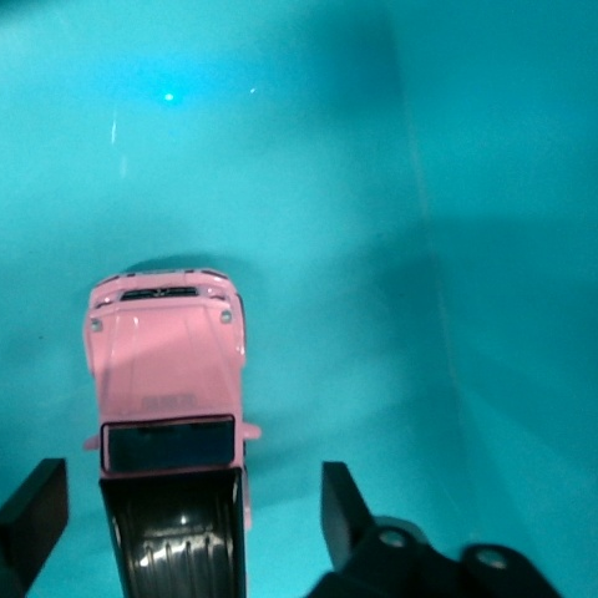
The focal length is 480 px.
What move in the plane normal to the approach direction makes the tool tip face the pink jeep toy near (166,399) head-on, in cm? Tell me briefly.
Roughly 1.0 centimetres to the left and 3.0 centimetres up.
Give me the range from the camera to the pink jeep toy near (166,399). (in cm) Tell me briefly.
15.1 centimetres or so.
